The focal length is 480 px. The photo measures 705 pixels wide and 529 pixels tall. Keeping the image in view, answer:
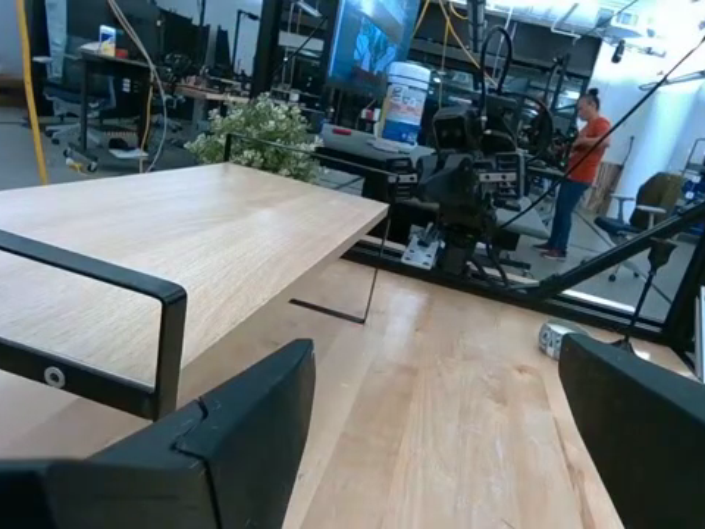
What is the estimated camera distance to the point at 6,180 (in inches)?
133.30

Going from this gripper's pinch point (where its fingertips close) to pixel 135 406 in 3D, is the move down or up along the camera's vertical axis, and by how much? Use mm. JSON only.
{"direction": "down", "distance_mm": 25}

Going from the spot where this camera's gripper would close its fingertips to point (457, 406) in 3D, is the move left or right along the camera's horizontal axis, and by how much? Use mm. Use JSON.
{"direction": "right", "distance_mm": 81}

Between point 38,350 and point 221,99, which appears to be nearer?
point 38,350

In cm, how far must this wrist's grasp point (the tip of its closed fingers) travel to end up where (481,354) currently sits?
47.2

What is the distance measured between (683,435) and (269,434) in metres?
0.06

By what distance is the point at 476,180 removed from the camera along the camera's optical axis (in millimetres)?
578

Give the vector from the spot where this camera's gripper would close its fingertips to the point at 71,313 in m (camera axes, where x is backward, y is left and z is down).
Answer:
(-0.079, 0.125, -0.002)

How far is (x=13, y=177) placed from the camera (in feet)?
11.32

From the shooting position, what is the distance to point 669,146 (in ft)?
13.52

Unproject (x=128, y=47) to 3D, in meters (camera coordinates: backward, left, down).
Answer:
(-4.482, 2.024, -1.968)

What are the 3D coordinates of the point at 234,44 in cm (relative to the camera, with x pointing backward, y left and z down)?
(-516.7, 124.5, -233.2)

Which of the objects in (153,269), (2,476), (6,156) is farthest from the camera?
(6,156)

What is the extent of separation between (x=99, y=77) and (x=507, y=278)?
16.629 feet

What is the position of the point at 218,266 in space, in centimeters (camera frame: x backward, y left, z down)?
(-26.1, 7.1, 0.1)

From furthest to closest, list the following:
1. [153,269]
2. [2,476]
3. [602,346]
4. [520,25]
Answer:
1. [520,25]
2. [153,269]
3. [602,346]
4. [2,476]

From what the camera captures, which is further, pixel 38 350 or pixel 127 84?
pixel 127 84

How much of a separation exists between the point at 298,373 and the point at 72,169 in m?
4.58

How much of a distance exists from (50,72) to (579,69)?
5.08m

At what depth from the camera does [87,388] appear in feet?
0.52

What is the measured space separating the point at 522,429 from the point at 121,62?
5025 mm

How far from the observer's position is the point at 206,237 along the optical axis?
0.30 m

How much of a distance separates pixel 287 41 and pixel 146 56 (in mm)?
3886

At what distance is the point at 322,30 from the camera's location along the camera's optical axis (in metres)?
1.06

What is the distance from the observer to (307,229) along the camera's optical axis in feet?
1.20

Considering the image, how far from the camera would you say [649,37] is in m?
4.14

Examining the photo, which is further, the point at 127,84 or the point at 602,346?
the point at 127,84
